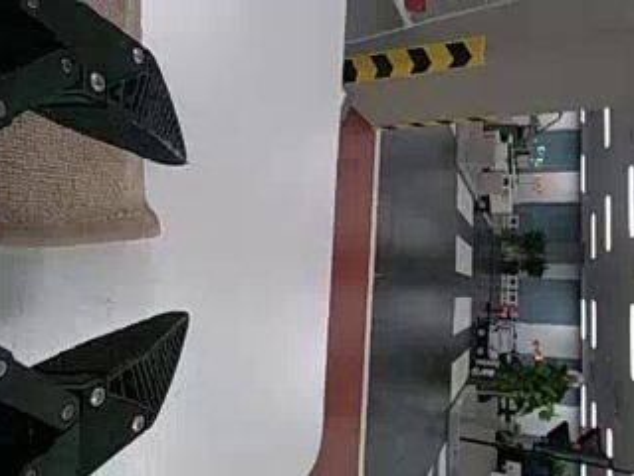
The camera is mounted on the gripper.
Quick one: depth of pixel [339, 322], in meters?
Roughly 2.62 m from the viewpoint.
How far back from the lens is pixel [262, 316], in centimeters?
The camera is 35 cm from pixel [262, 316].
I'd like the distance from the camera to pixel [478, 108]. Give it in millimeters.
2436 mm or so.
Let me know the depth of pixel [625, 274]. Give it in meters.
About 7.67 m.
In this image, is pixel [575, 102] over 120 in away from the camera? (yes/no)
no
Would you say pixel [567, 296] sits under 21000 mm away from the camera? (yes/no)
yes
